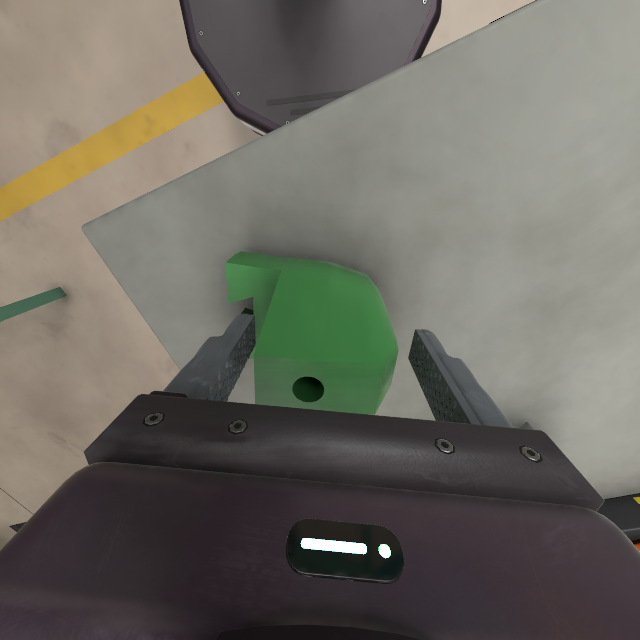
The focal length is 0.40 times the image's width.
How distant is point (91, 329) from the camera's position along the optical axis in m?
1.163

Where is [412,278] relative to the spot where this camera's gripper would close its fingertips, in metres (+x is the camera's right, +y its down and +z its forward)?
(0.059, -0.040, 0.037)

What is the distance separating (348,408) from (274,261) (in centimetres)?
10.3

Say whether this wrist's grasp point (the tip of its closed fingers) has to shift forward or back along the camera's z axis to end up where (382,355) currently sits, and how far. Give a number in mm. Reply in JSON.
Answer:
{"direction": "back", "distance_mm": 44}

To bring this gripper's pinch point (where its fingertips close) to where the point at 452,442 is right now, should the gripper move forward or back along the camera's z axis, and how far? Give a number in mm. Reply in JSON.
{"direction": "back", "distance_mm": 95}

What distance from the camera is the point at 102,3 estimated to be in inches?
29.21

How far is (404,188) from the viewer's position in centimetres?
17.7

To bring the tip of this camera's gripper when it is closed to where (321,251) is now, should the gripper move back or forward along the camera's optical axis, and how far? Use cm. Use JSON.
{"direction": "forward", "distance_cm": 3.2}

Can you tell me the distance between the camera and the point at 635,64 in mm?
148

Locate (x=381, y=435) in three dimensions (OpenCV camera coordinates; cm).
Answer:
(1.5, 2.9, 6.9)

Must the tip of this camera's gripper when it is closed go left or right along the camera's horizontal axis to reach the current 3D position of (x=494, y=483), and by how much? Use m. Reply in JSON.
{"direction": "right", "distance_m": 0.030}

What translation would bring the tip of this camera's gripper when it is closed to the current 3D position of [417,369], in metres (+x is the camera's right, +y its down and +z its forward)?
(0.044, 0.016, -0.015)

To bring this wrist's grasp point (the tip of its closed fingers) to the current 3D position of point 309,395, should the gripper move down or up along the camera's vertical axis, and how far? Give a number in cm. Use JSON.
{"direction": "down", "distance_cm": 2.4}

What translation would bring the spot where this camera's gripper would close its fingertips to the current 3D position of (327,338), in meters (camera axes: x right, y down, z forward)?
(-0.004, -0.002, -0.041)

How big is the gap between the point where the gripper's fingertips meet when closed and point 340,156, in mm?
110

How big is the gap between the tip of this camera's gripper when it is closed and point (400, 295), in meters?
0.073

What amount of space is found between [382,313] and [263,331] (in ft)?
0.217

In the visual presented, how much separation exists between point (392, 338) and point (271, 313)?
0.060m

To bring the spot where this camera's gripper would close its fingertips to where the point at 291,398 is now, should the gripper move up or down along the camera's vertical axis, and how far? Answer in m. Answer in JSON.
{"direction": "down", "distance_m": 0.024}

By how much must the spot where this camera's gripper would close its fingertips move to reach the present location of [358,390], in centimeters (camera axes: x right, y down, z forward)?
(0.9, 2.1, -4.2)
